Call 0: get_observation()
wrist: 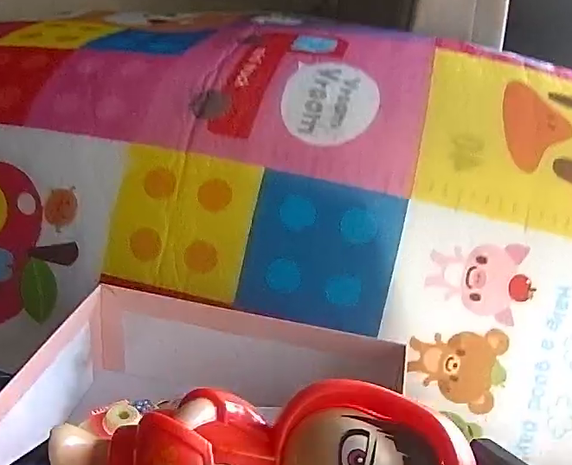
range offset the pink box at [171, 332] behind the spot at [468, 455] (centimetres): 29.0
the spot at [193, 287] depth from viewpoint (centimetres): 43.9
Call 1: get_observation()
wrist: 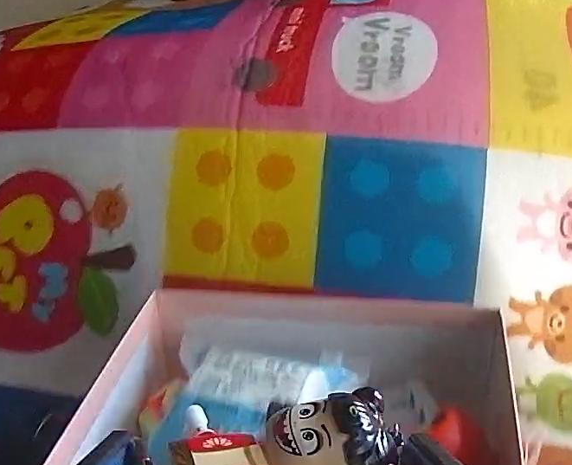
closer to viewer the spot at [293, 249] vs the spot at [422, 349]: spot at [422, 349]
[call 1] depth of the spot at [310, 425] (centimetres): 12.1
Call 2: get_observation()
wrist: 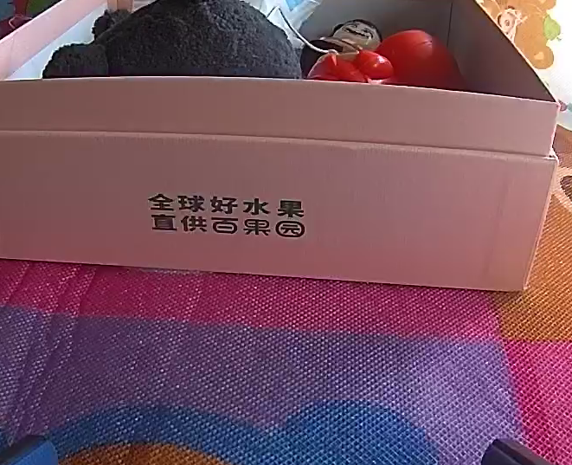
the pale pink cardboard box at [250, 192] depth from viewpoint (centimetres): 19.8
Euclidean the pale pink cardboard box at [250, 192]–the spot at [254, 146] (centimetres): 1.6
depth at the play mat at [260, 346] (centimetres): 18.6
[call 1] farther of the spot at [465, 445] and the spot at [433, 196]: spot at [433, 196]
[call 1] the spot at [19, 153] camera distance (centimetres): 45.4
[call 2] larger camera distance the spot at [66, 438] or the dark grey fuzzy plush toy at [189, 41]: dark grey fuzzy plush toy at [189, 41]
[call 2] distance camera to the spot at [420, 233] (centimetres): 20.0
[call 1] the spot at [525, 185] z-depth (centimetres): 37.4
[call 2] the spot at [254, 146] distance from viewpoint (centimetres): 18.9
